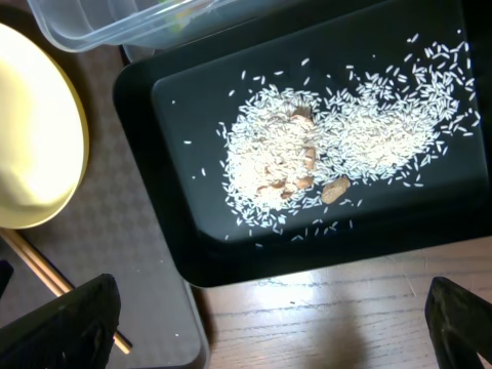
Side of the black tray at (473, 203) with respect to the end effector: left or right?
That's right.

How far ahead of the fingertips is the black tray at (473, 203), measured along the gripper's pointing direction?
0.163 m forward.

